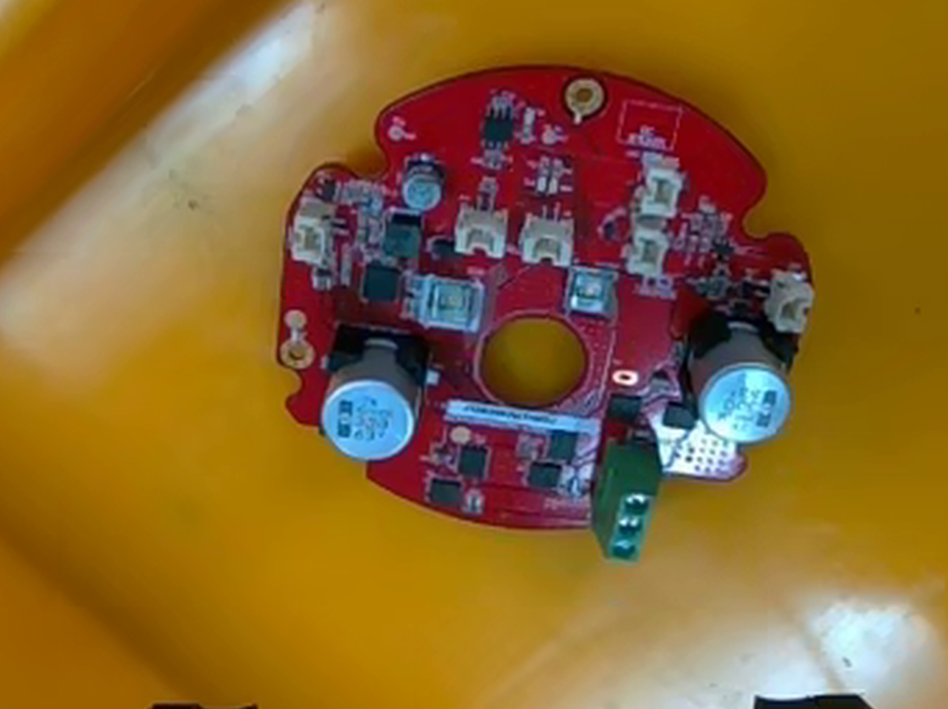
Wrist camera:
open gripper how much for the board? A rough figure will do. Answer: To grasp the board, the gripper must open about 9cm.
